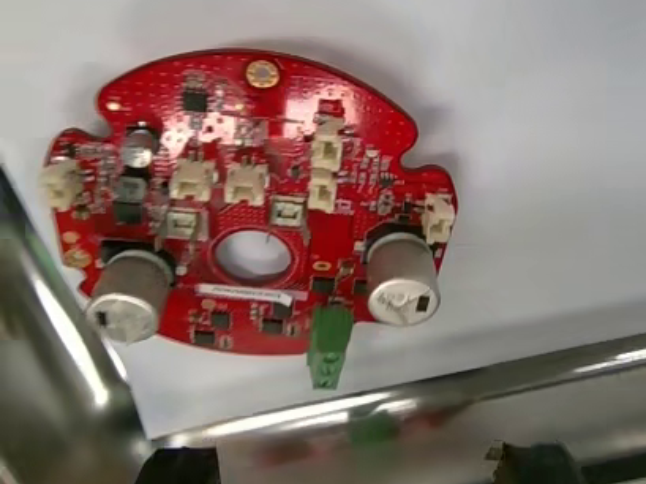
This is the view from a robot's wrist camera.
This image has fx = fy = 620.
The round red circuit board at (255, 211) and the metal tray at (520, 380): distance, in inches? Roughly 3.5 inches in a straight line.
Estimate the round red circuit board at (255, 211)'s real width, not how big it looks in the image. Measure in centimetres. Around 9.1 centimetres, I'd say.
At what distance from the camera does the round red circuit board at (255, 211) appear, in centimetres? 14.0 centimetres or so.
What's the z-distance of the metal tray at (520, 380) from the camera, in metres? That's 0.172 metres.
